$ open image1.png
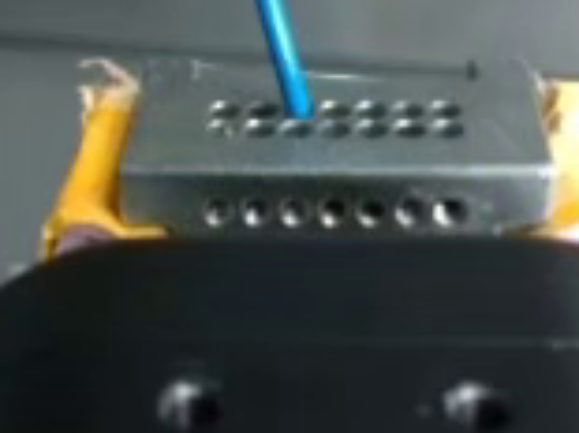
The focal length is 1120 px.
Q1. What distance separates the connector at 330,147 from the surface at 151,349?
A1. About 4.8 cm

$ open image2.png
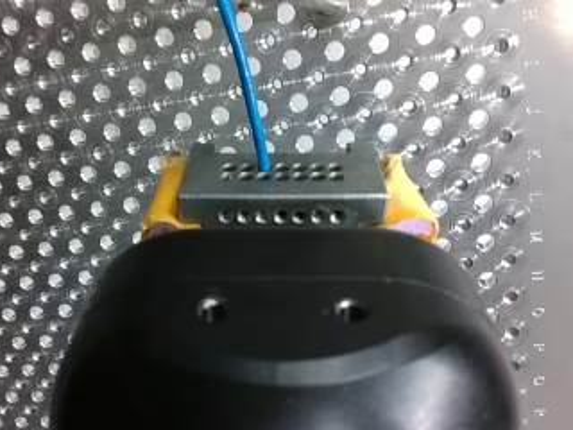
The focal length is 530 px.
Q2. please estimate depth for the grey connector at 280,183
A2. About 14.2 cm

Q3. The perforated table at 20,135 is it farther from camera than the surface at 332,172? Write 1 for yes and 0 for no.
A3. 1

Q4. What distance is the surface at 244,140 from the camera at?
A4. About 26.9 cm

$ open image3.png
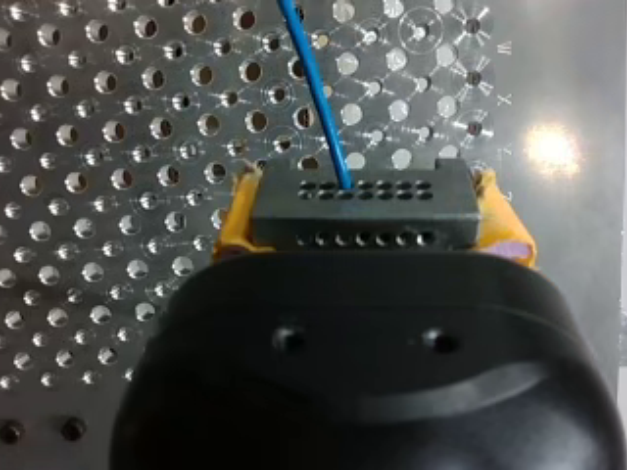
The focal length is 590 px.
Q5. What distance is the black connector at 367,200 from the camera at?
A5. About 12.3 cm

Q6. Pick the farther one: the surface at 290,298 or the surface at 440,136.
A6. The surface at 440,136

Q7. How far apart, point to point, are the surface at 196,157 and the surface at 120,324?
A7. About 8.5 cm

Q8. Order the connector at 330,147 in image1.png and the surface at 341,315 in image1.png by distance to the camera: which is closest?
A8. The surface at 341,315 in image1.png

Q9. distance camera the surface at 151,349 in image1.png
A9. About 8.2 cm

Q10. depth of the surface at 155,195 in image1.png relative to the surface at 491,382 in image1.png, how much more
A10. About 4.5 cm

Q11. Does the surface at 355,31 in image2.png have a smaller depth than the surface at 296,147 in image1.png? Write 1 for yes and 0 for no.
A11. 0

